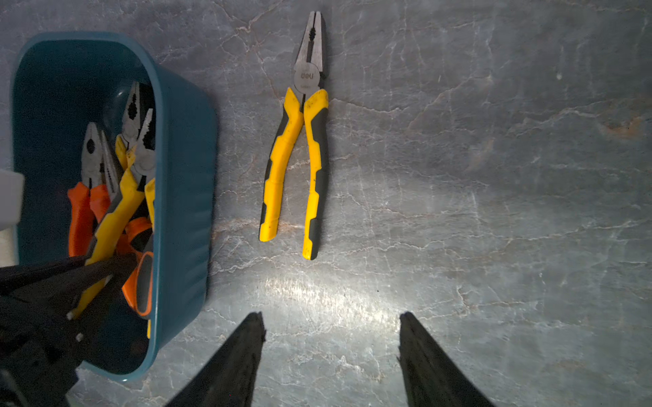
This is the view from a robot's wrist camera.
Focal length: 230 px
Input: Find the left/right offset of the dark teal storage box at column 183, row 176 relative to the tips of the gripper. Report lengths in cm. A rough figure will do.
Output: left: 11
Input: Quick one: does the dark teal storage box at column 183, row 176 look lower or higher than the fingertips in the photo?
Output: higher
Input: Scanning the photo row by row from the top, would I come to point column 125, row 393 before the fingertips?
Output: no
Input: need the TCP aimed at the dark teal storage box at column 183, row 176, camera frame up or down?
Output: up
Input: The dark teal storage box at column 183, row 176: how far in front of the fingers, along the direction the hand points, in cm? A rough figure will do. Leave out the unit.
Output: 10
